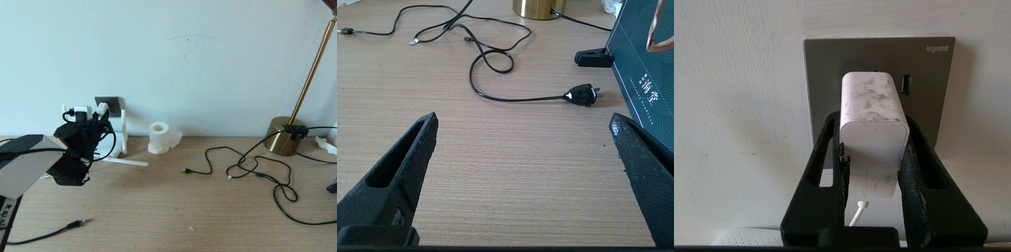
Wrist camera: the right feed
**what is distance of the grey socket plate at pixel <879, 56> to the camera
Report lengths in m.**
0.139 m

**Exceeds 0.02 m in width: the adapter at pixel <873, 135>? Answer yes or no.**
yes

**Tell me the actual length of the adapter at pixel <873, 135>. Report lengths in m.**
0.074 m

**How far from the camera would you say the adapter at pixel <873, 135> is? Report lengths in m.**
0.101 m

